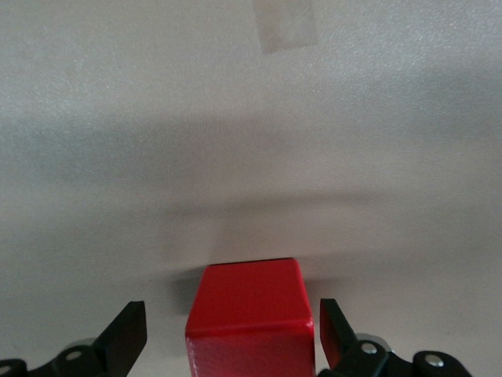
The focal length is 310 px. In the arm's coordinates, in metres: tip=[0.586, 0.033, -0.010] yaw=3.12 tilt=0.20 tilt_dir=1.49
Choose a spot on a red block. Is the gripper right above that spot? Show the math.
Red block: pixel (249, 325)
Going straight down, the gripper lands at: (234, 307)
Offset right in the picture ≈ 0.010 m
Offset up in the picture ≈ 0.026 m (measured in the arm's xy plane; from this camera angle, the point appears below the landing spot)
Picture right, in the arm's axes = (cos(yaw), sin(yaw)) = (cos(3.12), sin(3.12)) = (-1.000, 0.022)
Picture up, in the arm's axes = (-sin(yaw), cos(yaw)) = (-0.022, -1.000)
Move = offset right * picture right + offset up * picture up = 0.010 * (-1.000, 0.022) + 0.026 * (-0.022, -1.000) = (-0.011, -0.026) m
New position = tip + move = (0.586, 0.033) + (-0.011, -0.026) = (0.575, 0.007) m
Length of the move = sqrt((-0.011)^2 + (-0.026)^2) = 0.028 m
Lined up (within 0.02 m)? 0.028 >= 0.02, so no
